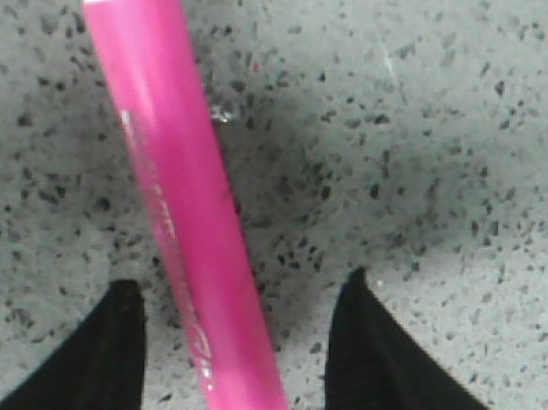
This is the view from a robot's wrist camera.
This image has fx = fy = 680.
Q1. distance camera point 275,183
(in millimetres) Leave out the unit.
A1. 136

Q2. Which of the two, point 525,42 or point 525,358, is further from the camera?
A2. point 525,358

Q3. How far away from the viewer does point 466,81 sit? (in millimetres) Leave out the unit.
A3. 139

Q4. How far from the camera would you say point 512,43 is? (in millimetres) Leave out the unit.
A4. 140

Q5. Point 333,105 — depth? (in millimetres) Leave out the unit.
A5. 134

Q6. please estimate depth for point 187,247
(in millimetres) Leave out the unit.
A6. 121

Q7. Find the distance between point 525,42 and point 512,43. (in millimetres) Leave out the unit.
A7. 3

